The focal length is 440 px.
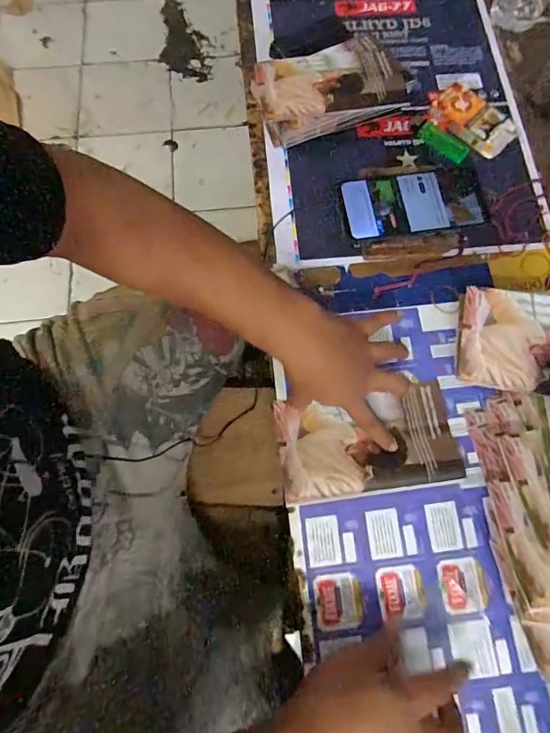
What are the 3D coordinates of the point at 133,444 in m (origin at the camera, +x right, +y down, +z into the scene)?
(-0.140, 0.072, 0.458)

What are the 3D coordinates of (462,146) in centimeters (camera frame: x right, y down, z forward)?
(23.4, -27.6, 51.5)

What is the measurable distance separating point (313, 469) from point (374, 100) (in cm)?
42.5

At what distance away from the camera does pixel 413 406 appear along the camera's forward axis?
479mm

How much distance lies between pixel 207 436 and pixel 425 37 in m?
0.616

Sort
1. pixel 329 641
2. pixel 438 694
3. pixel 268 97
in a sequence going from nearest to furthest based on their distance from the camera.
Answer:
pixel 438 694
pixel 329 641
pixel 268 97

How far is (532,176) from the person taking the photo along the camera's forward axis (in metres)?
0.523

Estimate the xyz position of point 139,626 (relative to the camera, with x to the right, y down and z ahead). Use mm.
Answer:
(-120, 224, 440)

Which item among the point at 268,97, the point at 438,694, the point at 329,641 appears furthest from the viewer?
the point at 268,97

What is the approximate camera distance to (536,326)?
1.495ft

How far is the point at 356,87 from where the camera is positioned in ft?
1.593

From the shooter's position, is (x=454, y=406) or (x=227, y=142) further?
(x=227, y=142)

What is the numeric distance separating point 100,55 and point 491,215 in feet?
5.108

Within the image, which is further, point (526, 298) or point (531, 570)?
point (526, 298)

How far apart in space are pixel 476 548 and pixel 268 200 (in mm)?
426

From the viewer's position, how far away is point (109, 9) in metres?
1.464

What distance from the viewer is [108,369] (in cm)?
45.1

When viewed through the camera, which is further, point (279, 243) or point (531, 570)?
point (279, 243)

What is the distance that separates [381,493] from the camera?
461mm

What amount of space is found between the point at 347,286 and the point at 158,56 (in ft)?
4.671

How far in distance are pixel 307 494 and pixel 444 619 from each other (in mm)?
163

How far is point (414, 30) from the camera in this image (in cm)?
55.5

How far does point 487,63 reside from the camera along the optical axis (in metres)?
0.558
